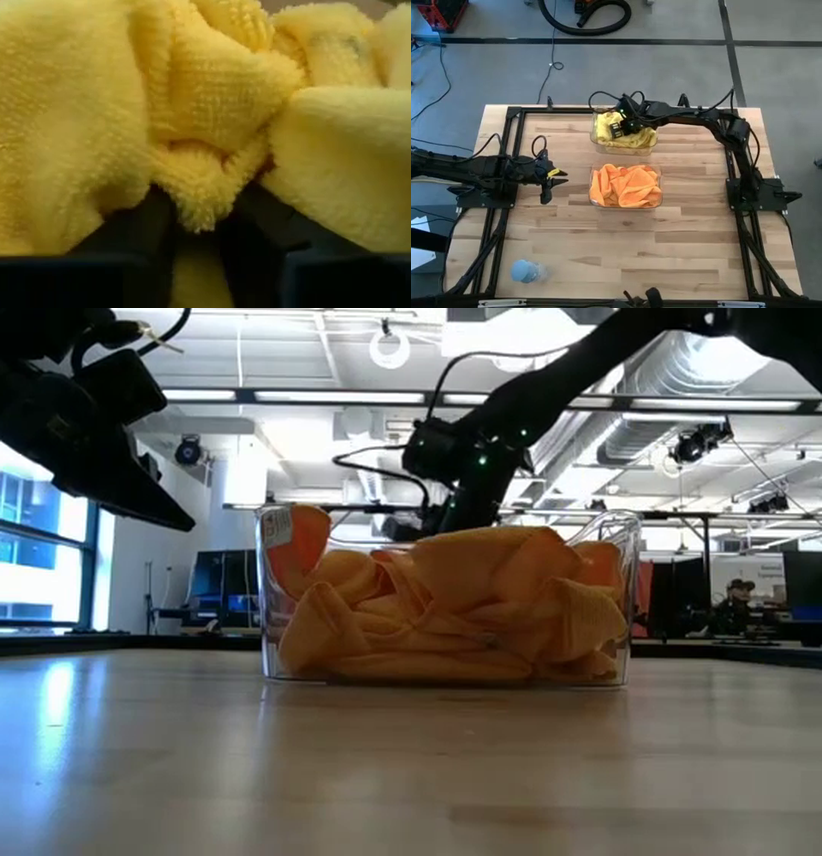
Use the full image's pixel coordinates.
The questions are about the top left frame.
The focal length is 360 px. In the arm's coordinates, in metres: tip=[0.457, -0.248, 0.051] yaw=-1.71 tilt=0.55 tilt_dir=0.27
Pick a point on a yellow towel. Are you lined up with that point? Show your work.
Yellow towel: at (81, 98)
Where the gripper would land: (195, 181)
Gap right in the picture: about -0.013 m
Gap up in the picture: about 0.016 m
Picture right, in the arm's axes = (cos(yaw), sin(yaw)) = (cos(-1.71), sin(-1.71)) = (-0.139, -0.990)
Picture up, in the arm's axes = (-sin(yaw), cos(yaw)) = (0.990, -0.139)
Move = gap right * picture right + gap up * picture up = -0.013 * (-0.139, -0.990) + 0.016 * (0.990, -0.139) = (0.018, 0.011) m
Goal = tip + move = (0.457, -0.248) + (0.018, 0.011) = (0.475, -0.237) m
Length of the move = sqrt(0.018^2 + 0.011^2) = 0.021 m
Lined up (within 0.02 m)? 0.021 >= 0.02, so no
